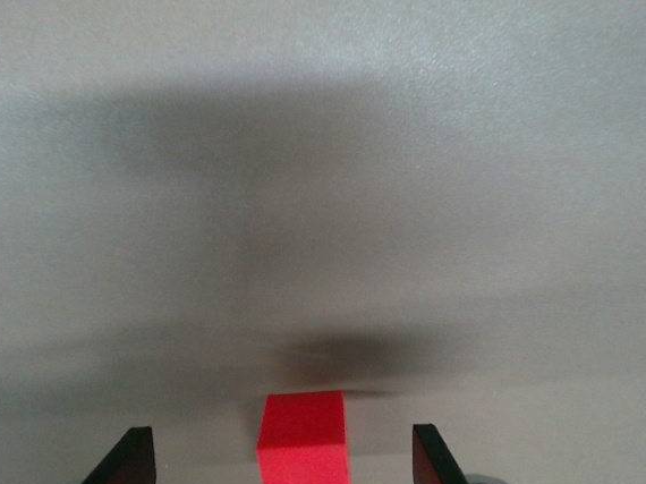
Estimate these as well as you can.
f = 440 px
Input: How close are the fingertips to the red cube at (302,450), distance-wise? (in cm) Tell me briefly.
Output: The red cube at (302,450) lies roughly 1.2 cm from the fingertips.
